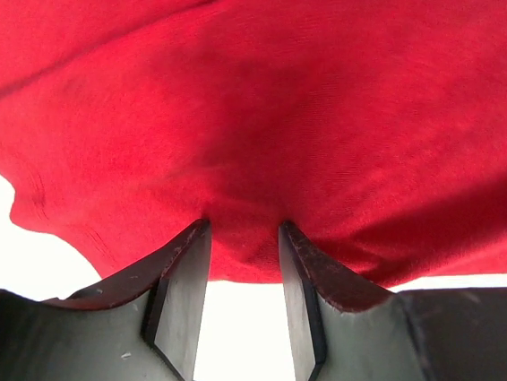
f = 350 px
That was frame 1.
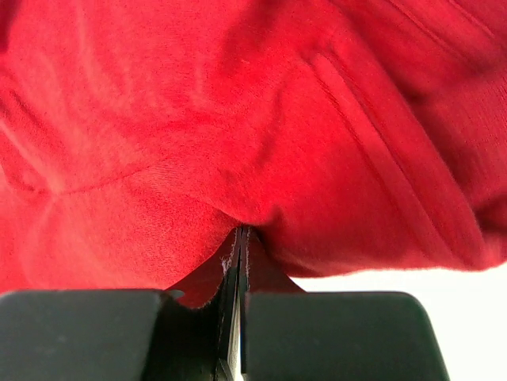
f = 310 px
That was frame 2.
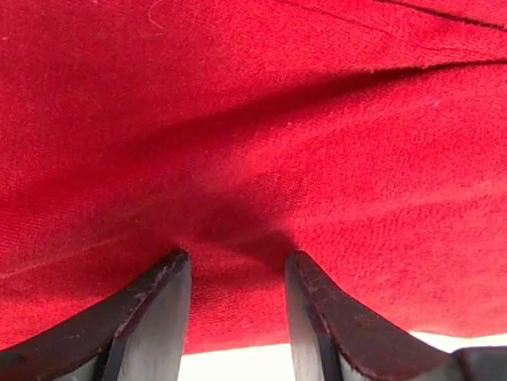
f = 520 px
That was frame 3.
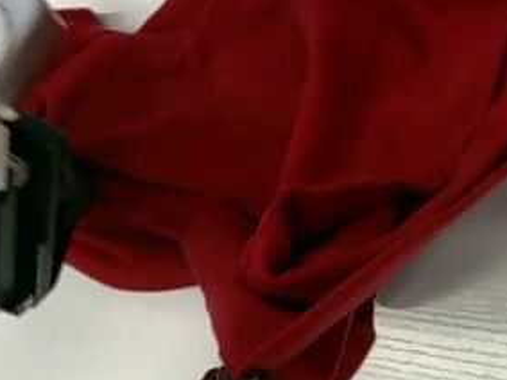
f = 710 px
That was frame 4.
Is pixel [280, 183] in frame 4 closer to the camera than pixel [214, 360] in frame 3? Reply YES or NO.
NO.

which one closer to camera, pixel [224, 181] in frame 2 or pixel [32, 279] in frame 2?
Pixel [224, 181] in frame 2.

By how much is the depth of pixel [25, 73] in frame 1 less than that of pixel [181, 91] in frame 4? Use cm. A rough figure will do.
20cm.

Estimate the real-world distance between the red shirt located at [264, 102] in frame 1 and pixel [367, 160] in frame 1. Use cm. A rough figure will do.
About 4cm.

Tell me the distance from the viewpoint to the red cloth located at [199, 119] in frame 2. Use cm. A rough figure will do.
About 13cm.

